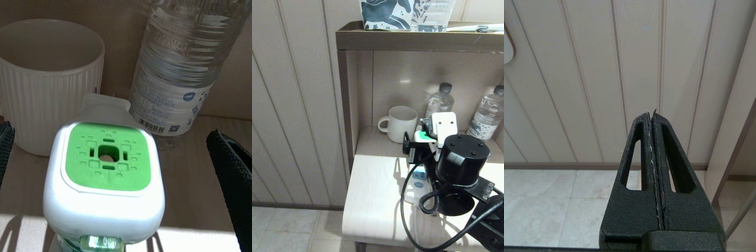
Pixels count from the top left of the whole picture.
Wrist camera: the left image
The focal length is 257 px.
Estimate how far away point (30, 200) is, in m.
0.23
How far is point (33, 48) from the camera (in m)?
0.25
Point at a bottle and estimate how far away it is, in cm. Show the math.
Location: (184, 64)
Endpoints: (143, 34), (218, 74)
Span in pixels = sqrt((218 - 143)^2 + (74 - 34)^2) = 85 px
True span ≈ 6.8 cm
Distance = focal length * true span / span in pixels = 257 * 6.8 / 85 = 20.6 cm
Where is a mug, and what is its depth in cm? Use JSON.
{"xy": [45, 79], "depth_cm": 19.2}
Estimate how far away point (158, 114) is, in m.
0.23
